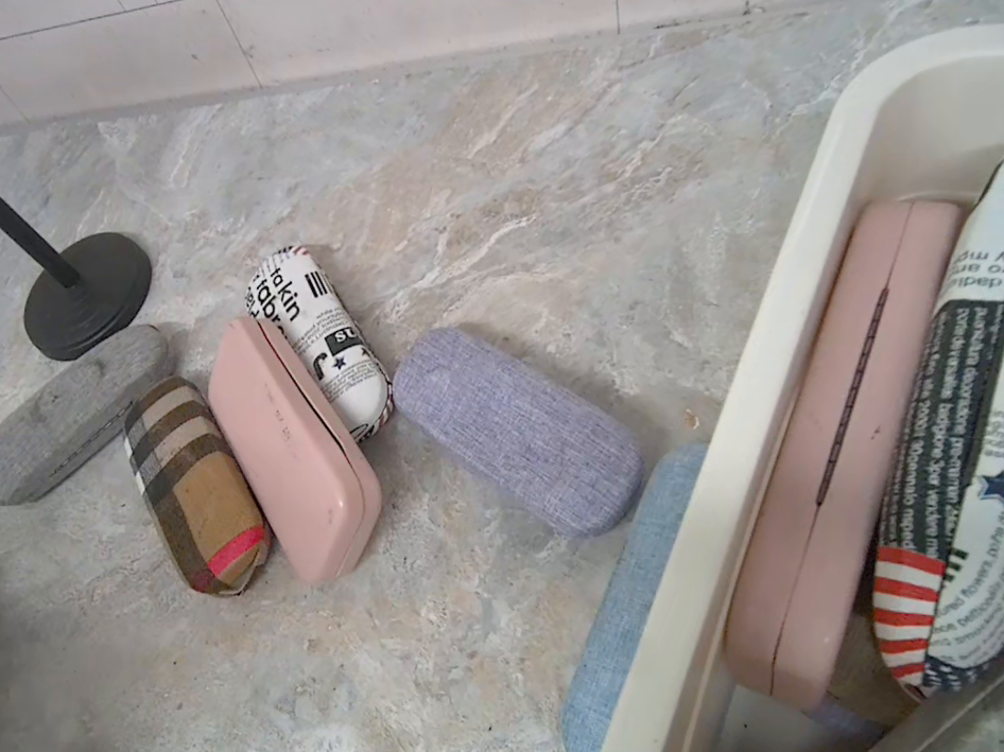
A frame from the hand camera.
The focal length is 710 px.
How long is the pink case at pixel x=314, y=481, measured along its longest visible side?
16.6cm.
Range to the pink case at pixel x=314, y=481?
38.8cm.
